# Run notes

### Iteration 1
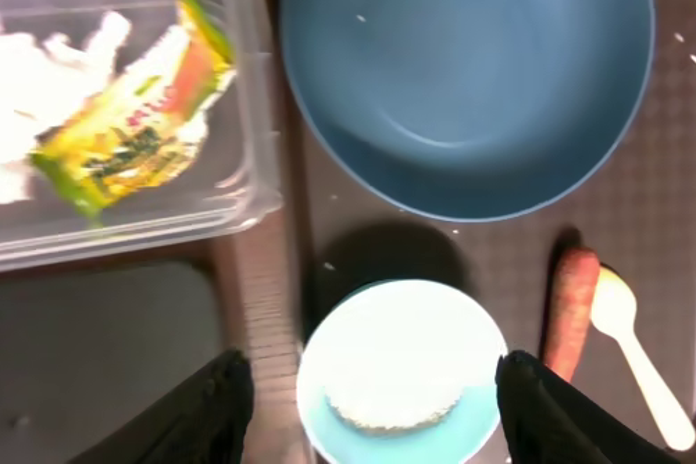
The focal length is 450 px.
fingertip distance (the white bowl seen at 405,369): 0.199 metres

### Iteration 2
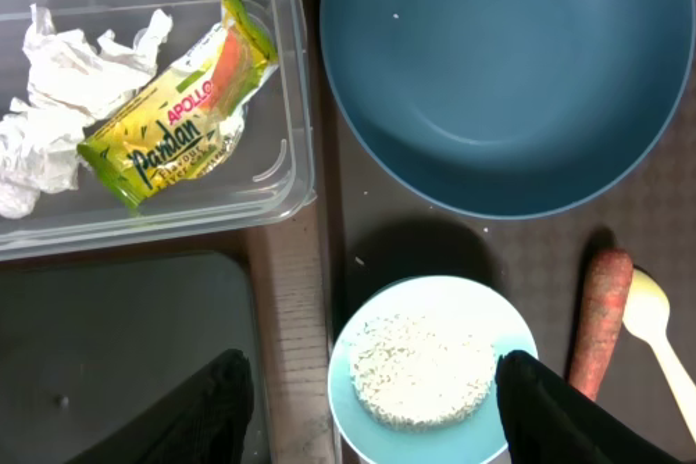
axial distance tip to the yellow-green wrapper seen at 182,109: 0.187 metres
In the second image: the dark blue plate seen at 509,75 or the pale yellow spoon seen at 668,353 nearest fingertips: The dark blue plate
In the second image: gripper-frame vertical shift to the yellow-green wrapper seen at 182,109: Up 0.013 metres

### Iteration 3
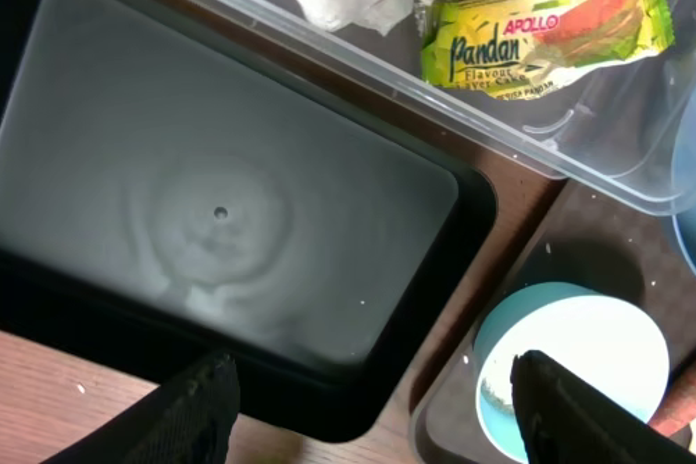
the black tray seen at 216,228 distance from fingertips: 0.201 metres
